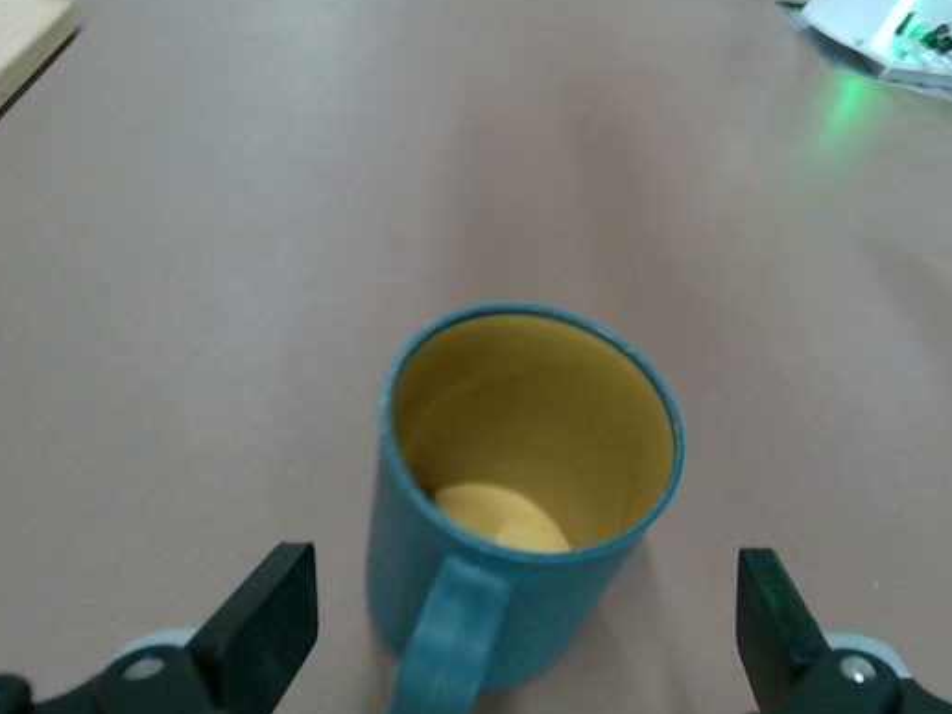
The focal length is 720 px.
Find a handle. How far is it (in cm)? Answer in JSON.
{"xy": [454, 633], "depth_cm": 15.7}
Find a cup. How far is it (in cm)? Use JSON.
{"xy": [534, 434], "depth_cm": 24.8}
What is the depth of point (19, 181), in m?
0.33
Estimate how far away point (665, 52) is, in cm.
67.1
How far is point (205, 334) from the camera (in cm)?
29.6
